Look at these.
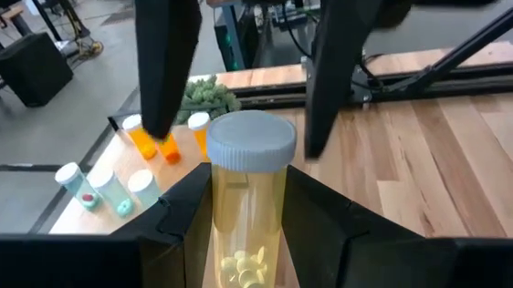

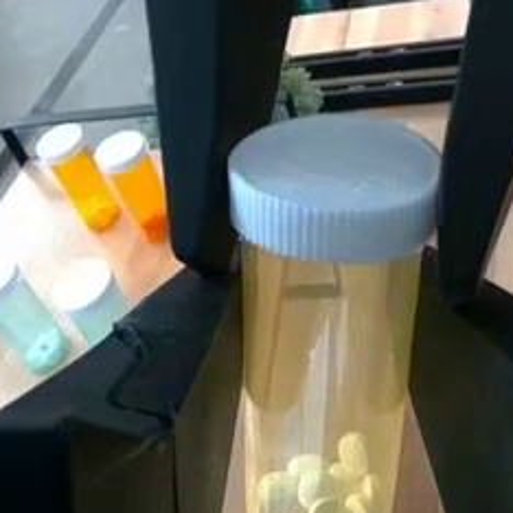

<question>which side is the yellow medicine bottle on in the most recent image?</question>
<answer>left</answer>
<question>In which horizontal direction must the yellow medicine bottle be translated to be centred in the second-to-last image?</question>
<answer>right</answer>
